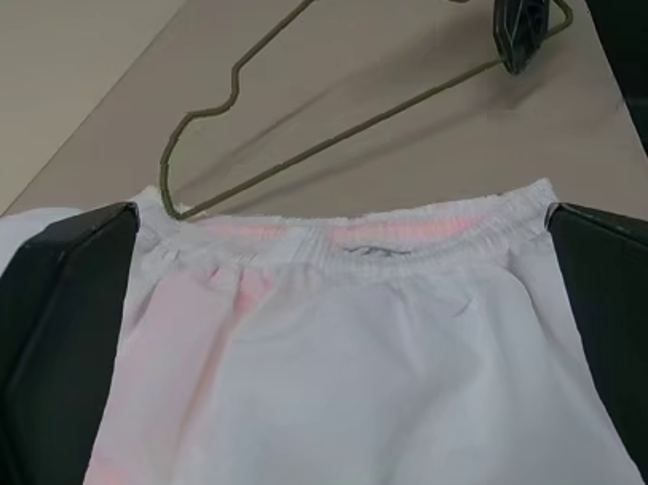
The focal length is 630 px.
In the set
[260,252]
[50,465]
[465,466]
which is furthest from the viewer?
[260,252]

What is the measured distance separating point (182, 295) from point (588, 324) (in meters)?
0.258

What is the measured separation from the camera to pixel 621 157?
38.4 centimetres

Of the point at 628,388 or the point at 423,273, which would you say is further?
the point at 423,273

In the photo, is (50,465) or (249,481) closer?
(50,465)

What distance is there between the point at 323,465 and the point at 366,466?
0.65 inches

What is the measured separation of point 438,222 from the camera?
0.349 meters

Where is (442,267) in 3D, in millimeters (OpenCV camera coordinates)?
(58, 12, 323)

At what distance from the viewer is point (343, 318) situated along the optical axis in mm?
306

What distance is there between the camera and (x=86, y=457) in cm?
7.9

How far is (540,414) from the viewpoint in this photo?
0.259m

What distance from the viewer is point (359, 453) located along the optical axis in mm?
254

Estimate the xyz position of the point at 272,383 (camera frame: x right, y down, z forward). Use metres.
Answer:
(-0.023, 0.061, 0.281)

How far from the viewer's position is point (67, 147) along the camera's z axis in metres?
0.479

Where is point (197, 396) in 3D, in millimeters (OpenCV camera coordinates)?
(-56, 67, 281)

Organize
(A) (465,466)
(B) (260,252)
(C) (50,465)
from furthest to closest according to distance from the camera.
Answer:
1. (B) (260,252)
2. (A) (465,466)
3. (C) (50,465)

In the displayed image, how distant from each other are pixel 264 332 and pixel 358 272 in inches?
2.31

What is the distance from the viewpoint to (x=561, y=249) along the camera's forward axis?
0.106m

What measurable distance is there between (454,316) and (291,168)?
163mm

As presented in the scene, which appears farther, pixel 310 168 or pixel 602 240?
pixel 310 168

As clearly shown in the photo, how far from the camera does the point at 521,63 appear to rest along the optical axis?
42.0 cm

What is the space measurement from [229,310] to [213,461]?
8.0cm

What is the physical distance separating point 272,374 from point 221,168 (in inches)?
7.25
